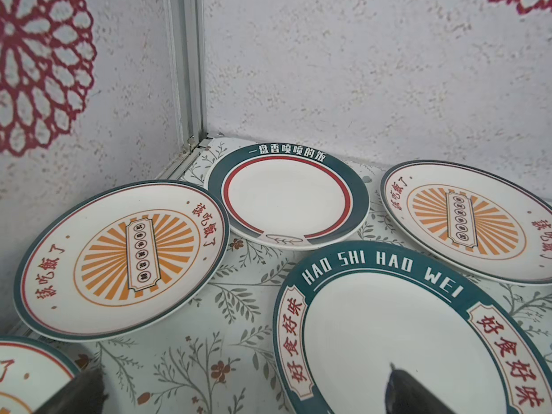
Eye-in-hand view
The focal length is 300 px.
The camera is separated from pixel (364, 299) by 25.3 centimetres.
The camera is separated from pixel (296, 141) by 47.8 centimetres.
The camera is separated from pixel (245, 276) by 26.3 centimetres.
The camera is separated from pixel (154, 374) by 19.1 centimetres.
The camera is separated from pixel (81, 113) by 27.8 centimetres.
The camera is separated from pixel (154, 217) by 28.8 centimetres.
